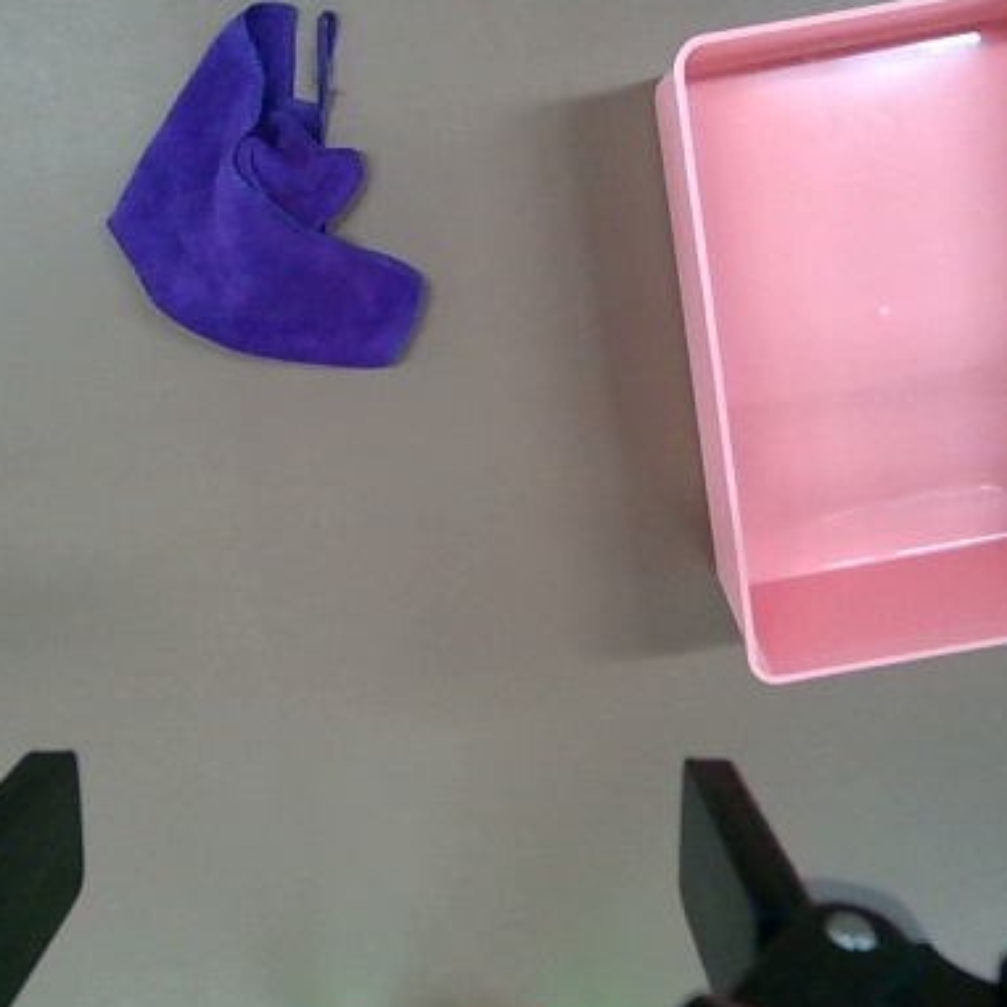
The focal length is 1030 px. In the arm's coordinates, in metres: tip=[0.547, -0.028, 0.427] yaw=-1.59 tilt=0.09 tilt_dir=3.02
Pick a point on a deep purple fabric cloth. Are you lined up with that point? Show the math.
Deep purple fabric cloth: at (236, 188)
Where the gripper would land: (438, 358)
Error right in the picture ≈ -0.100 m
Error up in the picture ≈ 0.096 m
Picture right, in the arm's axes = (cos(yaw), sin(yaw)) = (cos(-1.59), sin(-1.59)) = (-0.019, -1.000)
Picture up, in the arm's axes = (-sin(yaw), cos(yaw)) = (1.000, -0.019)
Move = error right · picture right + error up · picture up = -0.100 · (-0.019, -1.000) + 0.096 · (1.000, -0.019) = (0.098, 0.098) m
Goal = tip + move = (0.547, -0.028) + (0.098, 0.098) = (0.645, 0.070) m
Length of the move = √(0.098² + 0.098²) = 0.139 m
Lined up (within 0.02 m)? 0.139 ≥ 0.02, so no
